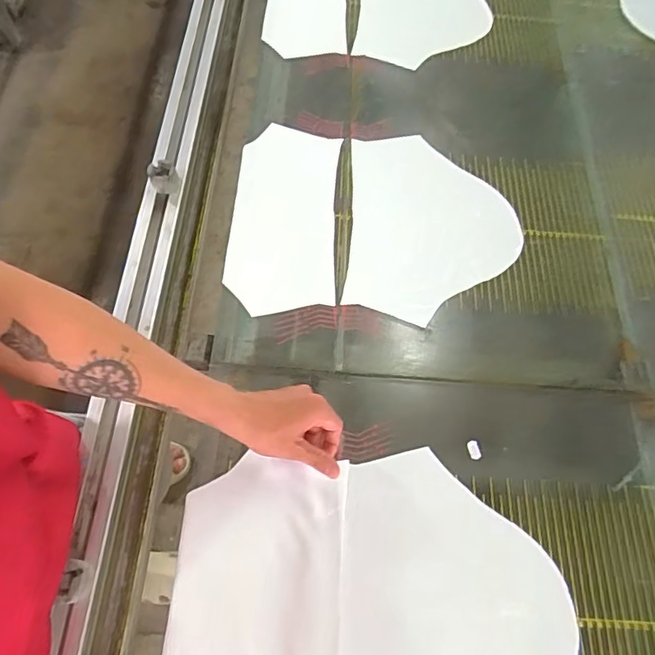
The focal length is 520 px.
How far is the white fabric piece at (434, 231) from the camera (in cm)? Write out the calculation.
Edge pixels: (419, 137), (419, 327)
Physical span: about 26.9 cm
Span in pixels = 327 - 137 = 190 px
Distance from the camera = focal length * physical span / span in pixels = 520 * 26.9 / 190 = 73.6 cm
